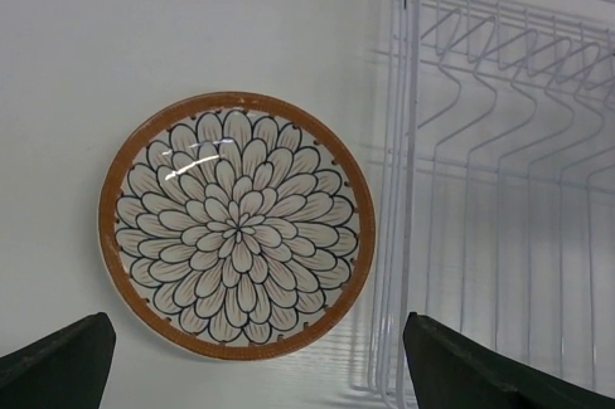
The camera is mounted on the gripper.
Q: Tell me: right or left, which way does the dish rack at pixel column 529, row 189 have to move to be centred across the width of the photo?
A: left
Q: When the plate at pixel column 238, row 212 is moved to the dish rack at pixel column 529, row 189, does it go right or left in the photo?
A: right
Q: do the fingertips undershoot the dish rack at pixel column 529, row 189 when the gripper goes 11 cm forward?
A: yes
